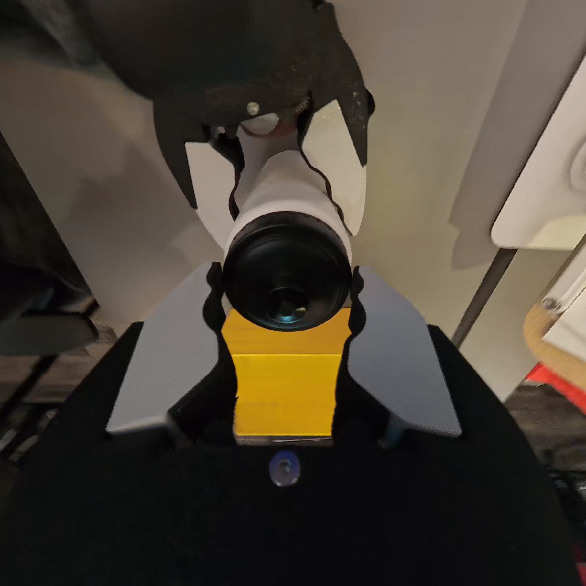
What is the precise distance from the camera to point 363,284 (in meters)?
0.110

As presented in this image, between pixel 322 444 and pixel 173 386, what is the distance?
1.538m

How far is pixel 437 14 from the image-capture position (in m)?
0.213

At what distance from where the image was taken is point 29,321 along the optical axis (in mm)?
402

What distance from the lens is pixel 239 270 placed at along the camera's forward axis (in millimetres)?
123

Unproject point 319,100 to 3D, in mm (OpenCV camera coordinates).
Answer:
(13, -98, 130)

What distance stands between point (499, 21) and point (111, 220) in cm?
43.4

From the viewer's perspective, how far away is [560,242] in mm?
337

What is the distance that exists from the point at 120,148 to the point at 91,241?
0.136m

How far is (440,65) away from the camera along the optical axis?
233 millimetres

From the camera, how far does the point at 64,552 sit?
0.129 ft

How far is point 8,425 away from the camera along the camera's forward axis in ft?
6.103

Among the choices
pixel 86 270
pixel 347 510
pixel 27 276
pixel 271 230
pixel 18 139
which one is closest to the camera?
pixel 347 510

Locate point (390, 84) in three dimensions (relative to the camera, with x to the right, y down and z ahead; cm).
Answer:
(9.0, -19.5, 24.1)

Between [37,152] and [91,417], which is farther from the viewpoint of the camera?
[37,152]

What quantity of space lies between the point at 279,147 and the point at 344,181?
148 millimetres

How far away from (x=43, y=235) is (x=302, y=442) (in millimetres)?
1426

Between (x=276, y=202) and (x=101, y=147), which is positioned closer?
(x=276, y=202)

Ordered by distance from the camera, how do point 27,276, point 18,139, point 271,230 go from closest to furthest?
point 271,230
point 18,139
point 27,276

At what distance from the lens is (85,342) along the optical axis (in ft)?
1.440

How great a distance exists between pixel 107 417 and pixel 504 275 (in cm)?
46.5

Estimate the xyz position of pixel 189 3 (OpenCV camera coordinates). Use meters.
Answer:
(-0.018, -0.051, 0.045)
